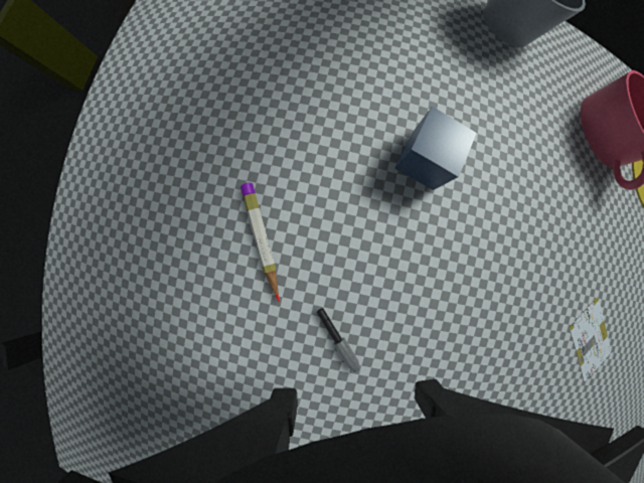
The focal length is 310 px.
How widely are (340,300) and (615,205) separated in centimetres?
33.4

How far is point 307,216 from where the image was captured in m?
0.240

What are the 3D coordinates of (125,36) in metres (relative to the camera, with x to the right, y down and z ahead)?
(-0.226, -0.235, 0.246)

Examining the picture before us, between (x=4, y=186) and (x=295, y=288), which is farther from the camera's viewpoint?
(x=4, y=186)

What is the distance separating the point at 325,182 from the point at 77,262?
258 millimetres

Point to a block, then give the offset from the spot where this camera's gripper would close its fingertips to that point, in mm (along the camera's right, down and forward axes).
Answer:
(436, 150), offset (64, -114, 92)

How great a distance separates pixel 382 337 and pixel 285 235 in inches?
4.47

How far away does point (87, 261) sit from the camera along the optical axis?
24.2cm

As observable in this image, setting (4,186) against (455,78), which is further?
(4,186)

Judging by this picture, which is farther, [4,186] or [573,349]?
[4,186]

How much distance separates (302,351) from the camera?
0.238m

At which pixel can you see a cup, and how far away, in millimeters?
[527, 18], 188 millimeters

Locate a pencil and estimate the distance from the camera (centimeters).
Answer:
[260, 235], 23.0 centimeters

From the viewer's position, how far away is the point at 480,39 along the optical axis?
24.2 centimetres

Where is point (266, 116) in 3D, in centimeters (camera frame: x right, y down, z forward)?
(-4.7, -10.6, 24.2)

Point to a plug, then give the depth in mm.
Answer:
[339,342], 228 mm

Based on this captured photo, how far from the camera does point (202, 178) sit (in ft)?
0.792

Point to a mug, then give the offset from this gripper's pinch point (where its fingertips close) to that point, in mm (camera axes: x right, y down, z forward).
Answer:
(617, 125), offset (282, -169, 91)

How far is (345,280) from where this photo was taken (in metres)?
0.239

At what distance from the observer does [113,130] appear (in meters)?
0.244

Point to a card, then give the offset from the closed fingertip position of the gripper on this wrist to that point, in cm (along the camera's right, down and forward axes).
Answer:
(591,339), offset (28.4, 5.4, 13.7)

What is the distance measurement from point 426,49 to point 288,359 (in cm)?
30.7

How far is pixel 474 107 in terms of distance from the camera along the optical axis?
240mm
